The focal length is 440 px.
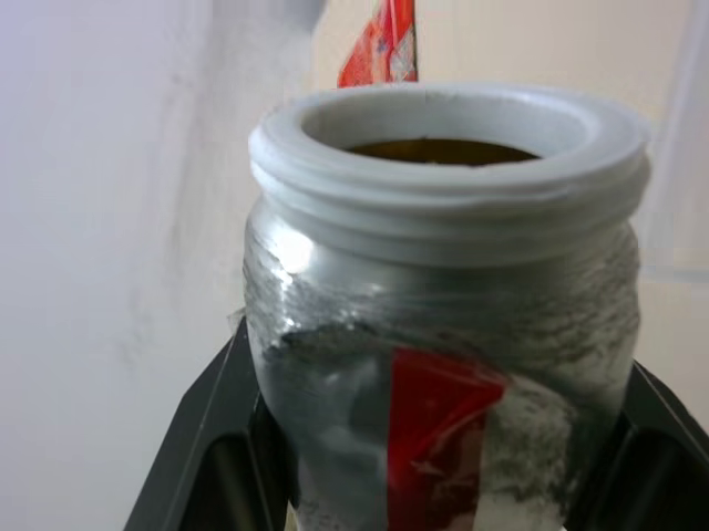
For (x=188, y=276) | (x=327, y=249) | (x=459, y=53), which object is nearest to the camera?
(x=327, y=249)

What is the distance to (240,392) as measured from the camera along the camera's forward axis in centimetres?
6.4

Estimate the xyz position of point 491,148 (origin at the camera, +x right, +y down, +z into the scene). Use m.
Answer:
(0.021, -0.017, 0.064)

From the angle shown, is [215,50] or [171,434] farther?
[215,50]

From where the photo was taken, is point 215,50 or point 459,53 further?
point 215,50

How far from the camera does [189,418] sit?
0.201 ft

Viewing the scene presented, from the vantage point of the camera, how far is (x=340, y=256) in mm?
55

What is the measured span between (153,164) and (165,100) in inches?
4.44

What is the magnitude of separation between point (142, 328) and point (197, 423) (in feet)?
2.087

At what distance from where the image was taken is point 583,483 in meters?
0.065

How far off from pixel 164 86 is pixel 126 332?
395 mm

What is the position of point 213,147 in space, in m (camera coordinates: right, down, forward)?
(-0.224, -0.190, 0.694)

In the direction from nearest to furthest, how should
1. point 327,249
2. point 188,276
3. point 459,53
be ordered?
point 327,249, point 459,53, point 188,276

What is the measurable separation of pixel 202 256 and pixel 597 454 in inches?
25.43

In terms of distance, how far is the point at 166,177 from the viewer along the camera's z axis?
668 mm

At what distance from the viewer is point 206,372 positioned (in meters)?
0.069

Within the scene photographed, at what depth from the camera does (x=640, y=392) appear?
6.7cm

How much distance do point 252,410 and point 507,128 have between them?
5.5 centimetres

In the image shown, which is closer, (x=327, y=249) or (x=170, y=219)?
(x=327, y=249)

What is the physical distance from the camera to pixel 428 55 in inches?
16.03

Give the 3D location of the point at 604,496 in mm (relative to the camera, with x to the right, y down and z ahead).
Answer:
(38, 35, 64)

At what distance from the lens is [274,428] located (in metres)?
0.064

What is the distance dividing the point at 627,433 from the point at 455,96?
2.17 inches
